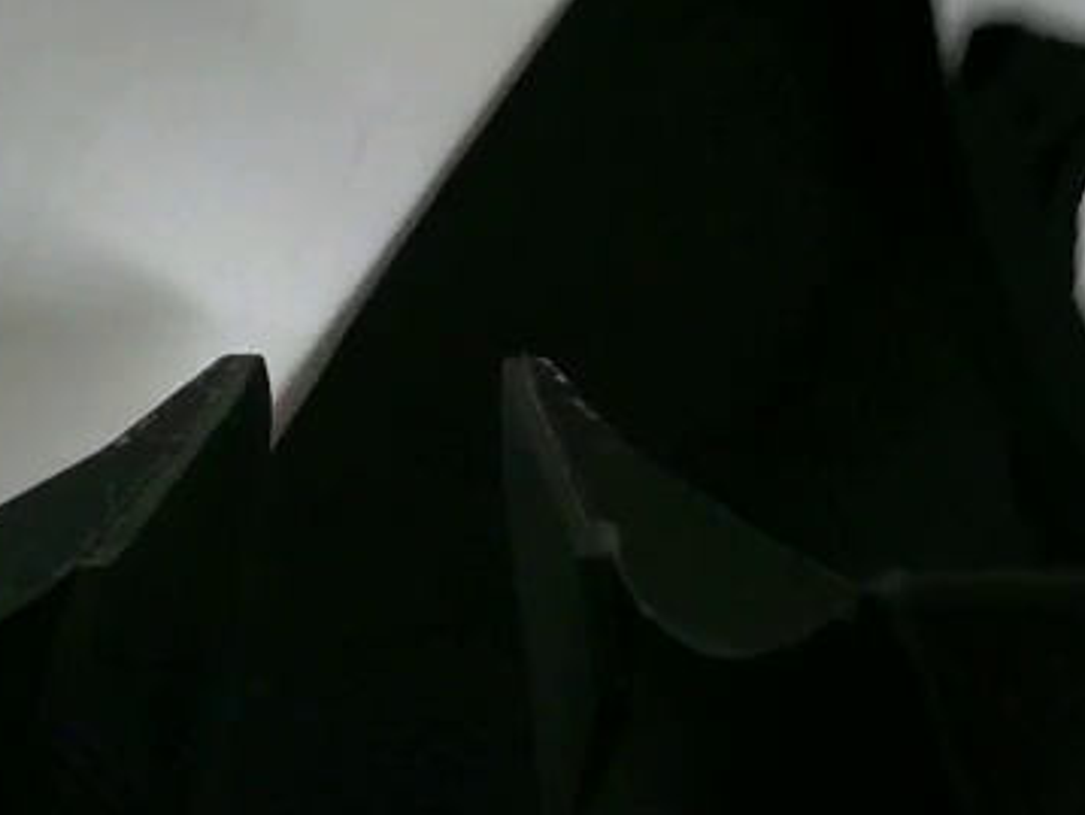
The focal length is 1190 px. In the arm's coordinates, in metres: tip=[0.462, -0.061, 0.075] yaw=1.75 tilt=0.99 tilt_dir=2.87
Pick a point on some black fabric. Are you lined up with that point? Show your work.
Black fabric: pixel (786, 249)
Spot straight below the gripper: (200, 344)
Offset right in the image ≈ 0.138 m
Offset up in the image ≈ 0.013 m
Image right, in the arm's axes = (cos(yaw), sin(yaw)) = (cos(1.75), sin(1.75)) = (-0.178, 0.984)
Image up, in the arm's axes = (-sin(yaw), cos(yaw)) = (-0.984, -0.178)
Move = offset right × image right + offset up × image up = 0.138 × (-0.178, 0.984) + 0.013 × (-0.984, -0.178) = (-0.037, 0.133) m
Target = tip + move = (0.462, -0.061) + (-0.037, 0.133) = (0.425, 0.072) m
Distance to move = √((-0.037)² + 0.133²) = 0.138 m
Lined up (within 0.02 m)? 0.138 ≥ 0.02, so no
